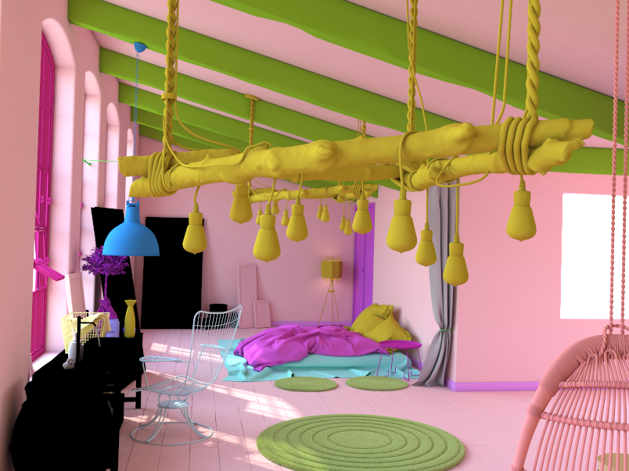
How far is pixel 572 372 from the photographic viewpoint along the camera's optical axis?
2.40 meters

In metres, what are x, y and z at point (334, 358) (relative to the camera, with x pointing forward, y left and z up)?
(9.99, -0.29, -1.76)

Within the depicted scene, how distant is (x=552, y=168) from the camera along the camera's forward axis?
715cm

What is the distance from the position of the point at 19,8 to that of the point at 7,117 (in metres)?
0.80

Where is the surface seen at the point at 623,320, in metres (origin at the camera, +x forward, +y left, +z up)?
(2.48, -1.11, -0.31)

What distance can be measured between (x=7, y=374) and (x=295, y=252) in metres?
9.91

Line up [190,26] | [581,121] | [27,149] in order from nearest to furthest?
1. [581,121]
2. [27,149]
3. [190,26]

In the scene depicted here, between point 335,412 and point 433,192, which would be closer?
point 335,412

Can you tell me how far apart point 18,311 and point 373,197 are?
8.71 meters

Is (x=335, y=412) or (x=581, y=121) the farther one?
(x=335, y=412)

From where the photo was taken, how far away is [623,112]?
5063 millimetres

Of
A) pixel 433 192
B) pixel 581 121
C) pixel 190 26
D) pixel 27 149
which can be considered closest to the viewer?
pixel 581 121

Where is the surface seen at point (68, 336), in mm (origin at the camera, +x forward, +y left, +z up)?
(6486, 2279, -934)

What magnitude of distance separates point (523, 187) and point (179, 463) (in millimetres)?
4392

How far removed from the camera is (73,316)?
677cm

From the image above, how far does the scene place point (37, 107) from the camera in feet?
17.5

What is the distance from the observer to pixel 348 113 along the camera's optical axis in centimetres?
683

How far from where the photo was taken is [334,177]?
11.0 feet

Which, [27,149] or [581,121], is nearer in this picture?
[581,121]

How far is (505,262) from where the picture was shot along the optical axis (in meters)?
8.87

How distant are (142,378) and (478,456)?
4.69 m

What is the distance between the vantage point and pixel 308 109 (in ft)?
27.7

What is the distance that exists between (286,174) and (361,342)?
8071mm
